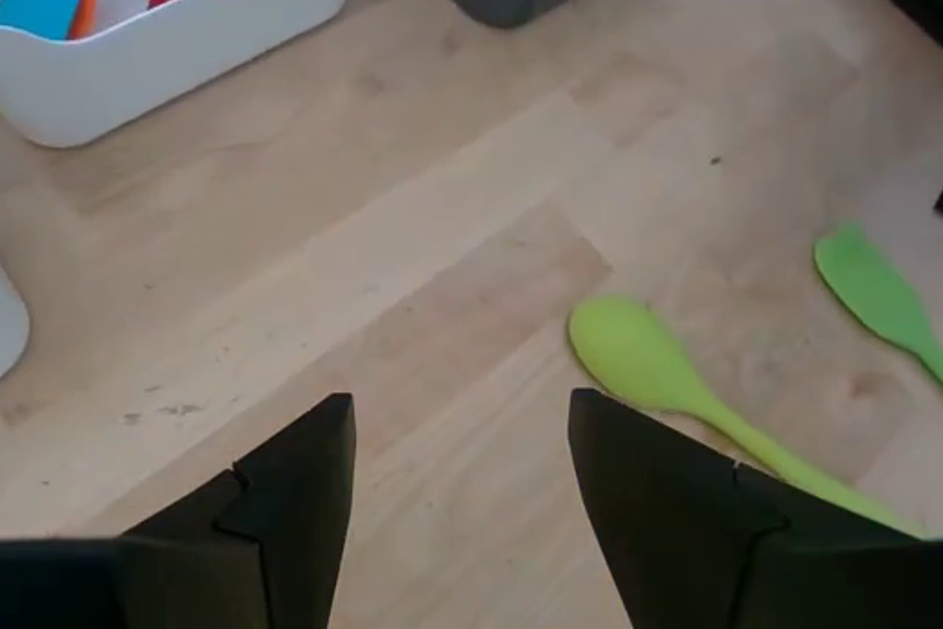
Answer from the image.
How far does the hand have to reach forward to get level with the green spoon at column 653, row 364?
141mm.
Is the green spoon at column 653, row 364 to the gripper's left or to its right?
Right.
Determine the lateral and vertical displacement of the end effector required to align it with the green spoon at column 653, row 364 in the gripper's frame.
Right 101mm; down 58mm.
